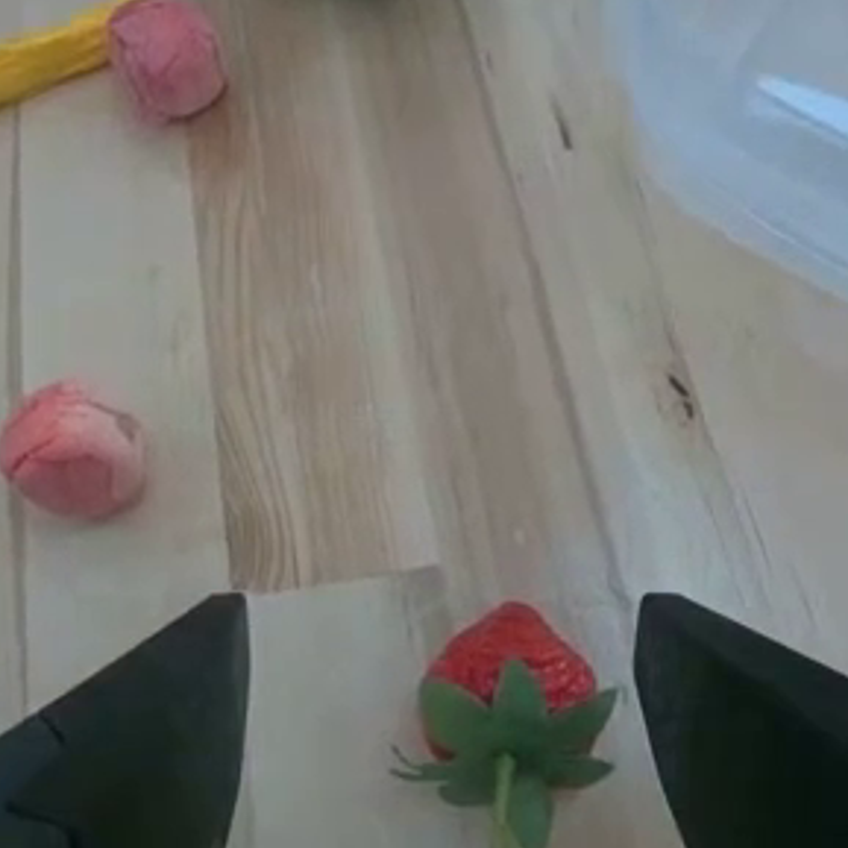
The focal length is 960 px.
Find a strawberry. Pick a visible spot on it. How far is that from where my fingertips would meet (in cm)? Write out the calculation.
Where the fingertips would meet: pixel (450, 629), depth ≈ 10.9 cm
Strawberry: pixel (512, 699), depth ≈ 16.0 cm
Ahead = object depth − fingertip depth = 16.0 − 10.9 = 5.1 cm
Right of the fingertips ≈ 1.5 cm
Down from the fingertips ≈ 2.1 cm
Total distance = √(ahead² + right² + down²) = √(5.1² + 1.5² + 2.1²) = 5.7 cm
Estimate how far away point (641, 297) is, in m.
0.22
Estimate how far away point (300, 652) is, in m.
0.20
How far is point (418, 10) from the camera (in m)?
0.26
